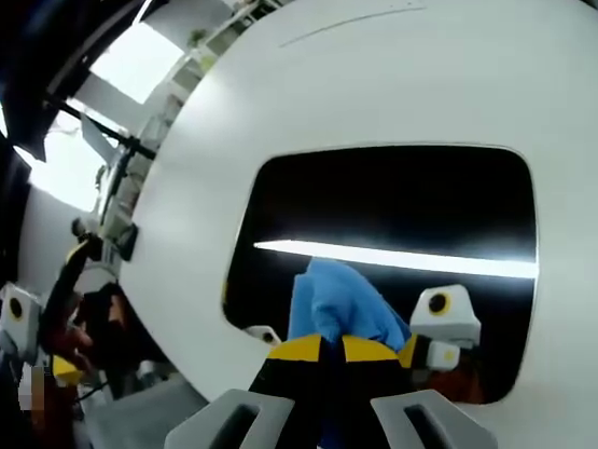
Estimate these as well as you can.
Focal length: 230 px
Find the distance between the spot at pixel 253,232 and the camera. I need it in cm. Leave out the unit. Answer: 20.0
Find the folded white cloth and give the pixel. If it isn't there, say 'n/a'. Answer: n/a
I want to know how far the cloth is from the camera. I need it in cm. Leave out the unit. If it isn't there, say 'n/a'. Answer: 11.3
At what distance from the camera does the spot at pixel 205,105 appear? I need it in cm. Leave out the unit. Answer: 47.2
